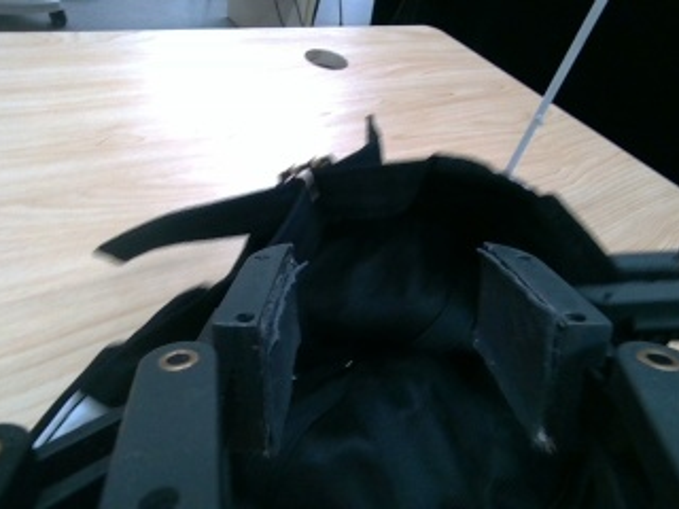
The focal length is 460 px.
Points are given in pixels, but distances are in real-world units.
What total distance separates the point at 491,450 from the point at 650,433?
15.1 cm

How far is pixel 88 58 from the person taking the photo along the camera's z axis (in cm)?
40.5

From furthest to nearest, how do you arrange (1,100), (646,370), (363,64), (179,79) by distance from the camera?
(363,64)
(179,79)
(1,100)
(646,370)

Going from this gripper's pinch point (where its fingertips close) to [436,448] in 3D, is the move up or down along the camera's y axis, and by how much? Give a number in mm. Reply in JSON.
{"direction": "down", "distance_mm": 68}

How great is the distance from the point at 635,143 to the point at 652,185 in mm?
692

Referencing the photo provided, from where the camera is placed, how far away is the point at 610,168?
47.9 centimetres

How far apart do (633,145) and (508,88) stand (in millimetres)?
662

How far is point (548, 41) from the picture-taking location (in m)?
1.048

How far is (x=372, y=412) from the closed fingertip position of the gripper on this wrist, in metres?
0.092

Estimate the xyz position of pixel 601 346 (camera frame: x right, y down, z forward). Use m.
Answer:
(0.040, 0.014, 0.070)

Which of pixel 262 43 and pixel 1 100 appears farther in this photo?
pixel 262 43

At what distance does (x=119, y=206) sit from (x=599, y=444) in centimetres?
28.9

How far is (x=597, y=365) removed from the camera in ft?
0.232

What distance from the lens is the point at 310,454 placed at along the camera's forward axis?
16.4 centimetres

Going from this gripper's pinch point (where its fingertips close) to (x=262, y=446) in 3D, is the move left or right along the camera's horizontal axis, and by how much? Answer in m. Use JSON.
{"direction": "left", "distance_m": 0.022}

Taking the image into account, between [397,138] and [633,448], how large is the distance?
38.7 centimetres

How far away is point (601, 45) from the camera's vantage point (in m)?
1.016

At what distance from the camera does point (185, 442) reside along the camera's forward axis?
0.171ft

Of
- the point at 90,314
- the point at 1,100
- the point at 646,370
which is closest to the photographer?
the point at 646,370

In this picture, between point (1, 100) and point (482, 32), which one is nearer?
point (1, 100)

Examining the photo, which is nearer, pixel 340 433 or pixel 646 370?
pixel 646 370

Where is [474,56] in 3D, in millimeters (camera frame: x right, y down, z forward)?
(184, -272, 628)

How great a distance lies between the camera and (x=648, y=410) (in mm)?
54

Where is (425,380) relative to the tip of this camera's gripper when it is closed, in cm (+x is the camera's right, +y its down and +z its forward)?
(2.8, 4.8, 8.7)

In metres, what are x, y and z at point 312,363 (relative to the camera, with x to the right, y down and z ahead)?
(-0.011, 0.045, 0.190)

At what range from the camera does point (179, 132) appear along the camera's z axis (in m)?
0.359

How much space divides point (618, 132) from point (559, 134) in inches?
27.34
